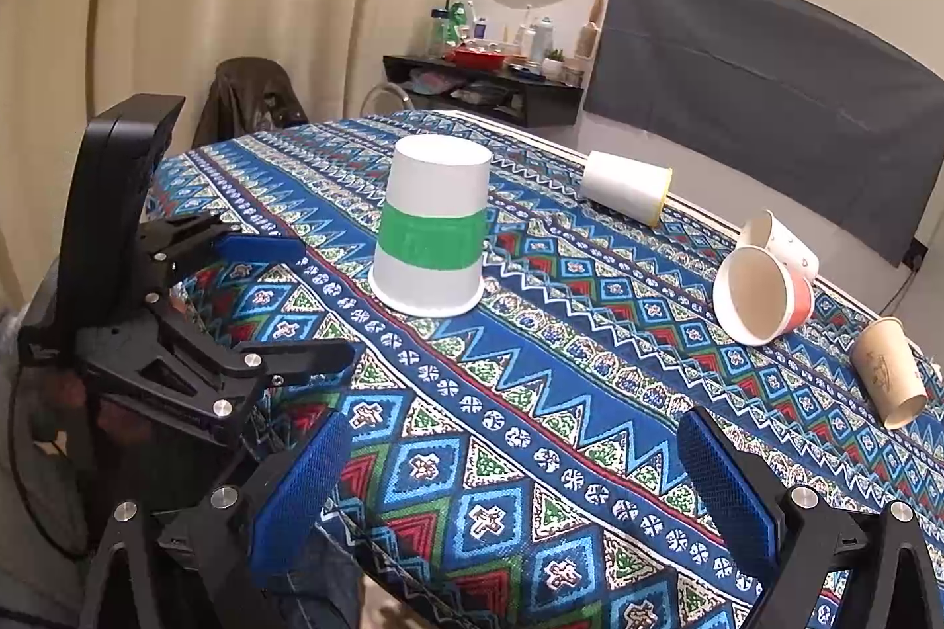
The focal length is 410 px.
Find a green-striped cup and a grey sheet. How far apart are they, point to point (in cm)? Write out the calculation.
Green-striped cup: pixel (430, 235), depth ≈ 20.7 cm
Grey sheet: pixel (725, 65), depth ≈ 90.3 cm
Difference across the image ≈ 91.4 cm
Depth difference = 90.3 - 20.7 = 69.6 cm
Distance = sqrt(difference across the image^2 + depth difference^2) = sqrt(91.4^2 + 69.6^2) = 114.9 cm
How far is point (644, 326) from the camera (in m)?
0.272
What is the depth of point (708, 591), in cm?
12.3
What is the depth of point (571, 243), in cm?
35.6
